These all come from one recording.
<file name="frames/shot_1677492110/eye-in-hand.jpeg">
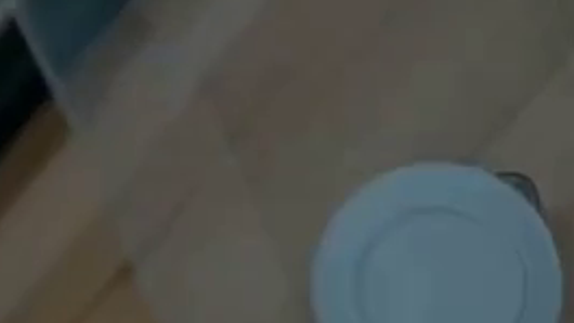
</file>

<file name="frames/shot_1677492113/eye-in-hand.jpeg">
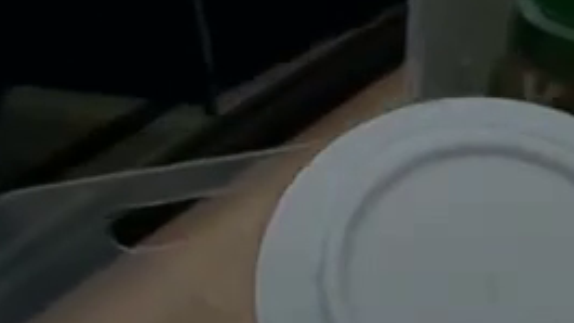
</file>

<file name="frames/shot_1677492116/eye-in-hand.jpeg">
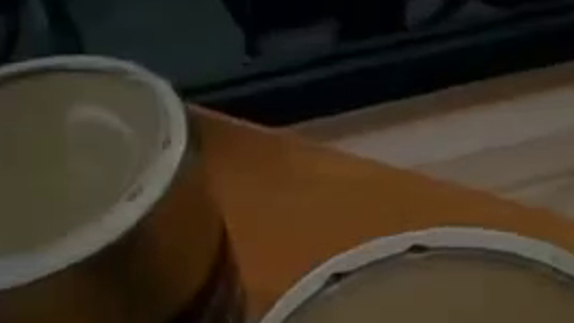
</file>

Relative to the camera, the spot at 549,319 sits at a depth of 8.4 cm.
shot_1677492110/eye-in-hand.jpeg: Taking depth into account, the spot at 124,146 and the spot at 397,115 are 10.0 cm apart.
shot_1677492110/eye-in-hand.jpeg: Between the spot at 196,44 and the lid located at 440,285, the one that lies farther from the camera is the spot at 196,44.
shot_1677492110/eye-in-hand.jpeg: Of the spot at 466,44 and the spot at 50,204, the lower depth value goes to the spot at 466,44.
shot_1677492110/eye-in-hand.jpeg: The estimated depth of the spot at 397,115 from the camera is 23.7 cm.
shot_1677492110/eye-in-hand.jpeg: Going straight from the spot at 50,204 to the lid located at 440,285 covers 19.0 cm.
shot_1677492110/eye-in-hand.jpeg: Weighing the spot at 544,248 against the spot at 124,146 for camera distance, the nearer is the spot at 544,248.
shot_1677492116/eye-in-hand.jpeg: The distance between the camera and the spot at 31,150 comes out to 13.0 cm.
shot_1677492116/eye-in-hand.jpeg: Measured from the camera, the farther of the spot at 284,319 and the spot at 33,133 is the spot at 33,133.
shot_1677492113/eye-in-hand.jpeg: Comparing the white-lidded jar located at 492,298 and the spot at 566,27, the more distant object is the spot at 566,27.
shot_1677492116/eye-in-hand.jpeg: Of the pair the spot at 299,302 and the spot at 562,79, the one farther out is the spot at 562,79.
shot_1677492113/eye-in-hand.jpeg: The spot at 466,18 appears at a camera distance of 31.7 cm.
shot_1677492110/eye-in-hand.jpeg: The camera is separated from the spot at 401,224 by 12.2 cm.
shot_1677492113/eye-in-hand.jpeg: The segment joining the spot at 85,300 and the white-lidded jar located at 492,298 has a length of 24.7 cm.
